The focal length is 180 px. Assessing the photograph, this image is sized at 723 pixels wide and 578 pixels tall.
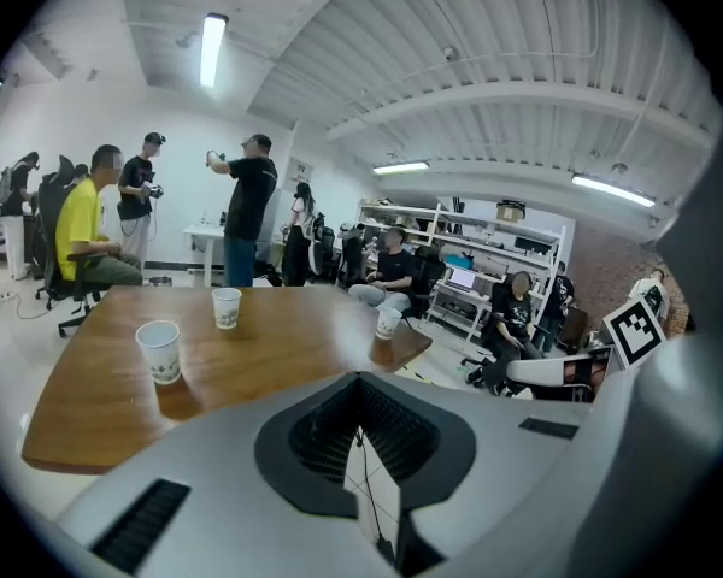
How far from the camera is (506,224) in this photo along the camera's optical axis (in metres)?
2.16

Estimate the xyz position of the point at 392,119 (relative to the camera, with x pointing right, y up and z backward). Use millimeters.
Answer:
(429, 2286, -1874)

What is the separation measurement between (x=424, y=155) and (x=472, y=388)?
3.82 m

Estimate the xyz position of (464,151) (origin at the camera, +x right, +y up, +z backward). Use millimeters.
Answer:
(1746, 2290, -2338)

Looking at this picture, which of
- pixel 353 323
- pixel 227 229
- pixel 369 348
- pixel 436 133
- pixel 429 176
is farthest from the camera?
pixel 429 176

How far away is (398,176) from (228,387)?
4916 millimetres

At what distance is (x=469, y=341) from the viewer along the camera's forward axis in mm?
2528

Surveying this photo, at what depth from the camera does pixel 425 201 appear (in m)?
4.32

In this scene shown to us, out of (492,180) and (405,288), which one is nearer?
(405,288)

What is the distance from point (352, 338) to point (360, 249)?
6.733 ft

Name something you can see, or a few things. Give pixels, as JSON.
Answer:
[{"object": "cups", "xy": [158, 351]}]

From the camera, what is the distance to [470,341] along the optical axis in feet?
8.34

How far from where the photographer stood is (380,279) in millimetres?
2095

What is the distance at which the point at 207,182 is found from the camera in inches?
76.72

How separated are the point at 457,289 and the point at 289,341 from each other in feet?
8.09

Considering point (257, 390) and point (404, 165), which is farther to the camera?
point (404, 165)

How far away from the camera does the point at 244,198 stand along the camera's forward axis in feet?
3.68

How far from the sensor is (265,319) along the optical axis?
50.1 centimetres
